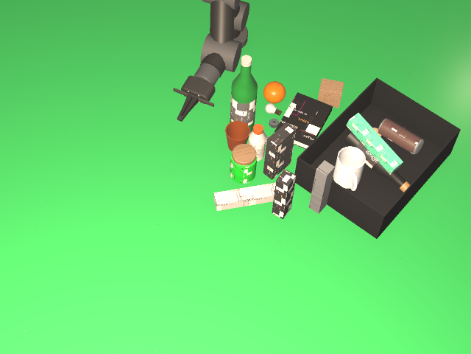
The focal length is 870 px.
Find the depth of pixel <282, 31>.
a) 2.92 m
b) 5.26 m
a) 2.92 m
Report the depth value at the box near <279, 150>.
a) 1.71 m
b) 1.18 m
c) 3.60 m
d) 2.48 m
d) 2.48 m
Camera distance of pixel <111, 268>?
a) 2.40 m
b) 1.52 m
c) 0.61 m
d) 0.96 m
a) 2.40 m
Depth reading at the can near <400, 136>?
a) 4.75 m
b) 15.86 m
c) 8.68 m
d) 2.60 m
d) 2.60 m
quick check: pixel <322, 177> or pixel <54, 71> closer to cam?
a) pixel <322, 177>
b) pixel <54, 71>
a) pixel <322, 177>
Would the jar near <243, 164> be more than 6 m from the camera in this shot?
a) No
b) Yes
a) No
